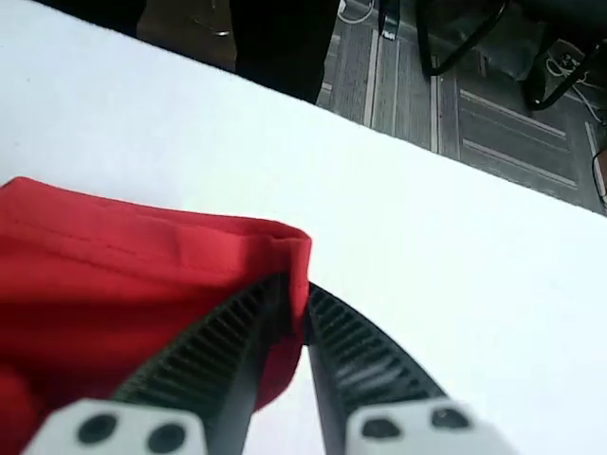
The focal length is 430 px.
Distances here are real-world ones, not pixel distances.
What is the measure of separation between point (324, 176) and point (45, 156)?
0.135 metres

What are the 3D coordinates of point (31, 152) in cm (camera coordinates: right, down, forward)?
(-12.5, -3.4, 19.1)

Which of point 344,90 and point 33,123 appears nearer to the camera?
point 33,123

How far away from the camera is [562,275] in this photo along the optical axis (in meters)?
0.264

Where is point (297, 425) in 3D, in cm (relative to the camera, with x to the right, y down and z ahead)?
(-0.6, 8.1, 17.6)

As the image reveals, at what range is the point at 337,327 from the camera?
0.108 meters

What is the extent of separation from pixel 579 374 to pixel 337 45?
1.311 metres

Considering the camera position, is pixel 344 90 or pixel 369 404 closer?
pixel 369 404

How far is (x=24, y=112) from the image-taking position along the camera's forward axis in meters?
0.198

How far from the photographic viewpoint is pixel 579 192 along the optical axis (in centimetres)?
144.1

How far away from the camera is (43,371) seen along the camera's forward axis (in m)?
0.148

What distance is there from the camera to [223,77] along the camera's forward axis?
0.247 m

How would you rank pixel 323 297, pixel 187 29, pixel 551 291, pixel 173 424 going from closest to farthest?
pixel 173 424 < pixel 323 297 < pixel 551 291 < pixel 187 29

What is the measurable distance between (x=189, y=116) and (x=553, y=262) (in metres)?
0.233

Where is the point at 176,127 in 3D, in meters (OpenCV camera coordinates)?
(-0.070, -0.052, 0.222)

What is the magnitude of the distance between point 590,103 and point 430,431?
2.031m

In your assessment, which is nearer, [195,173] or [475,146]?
[195,173]

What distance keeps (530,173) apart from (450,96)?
367mm

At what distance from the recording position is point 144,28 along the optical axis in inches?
42.16

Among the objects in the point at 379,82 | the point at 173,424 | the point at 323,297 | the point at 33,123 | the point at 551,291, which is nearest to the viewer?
the point at 173,424

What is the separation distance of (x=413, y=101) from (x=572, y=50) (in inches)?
32.83

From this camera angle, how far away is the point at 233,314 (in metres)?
0.111

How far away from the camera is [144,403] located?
0.082 m
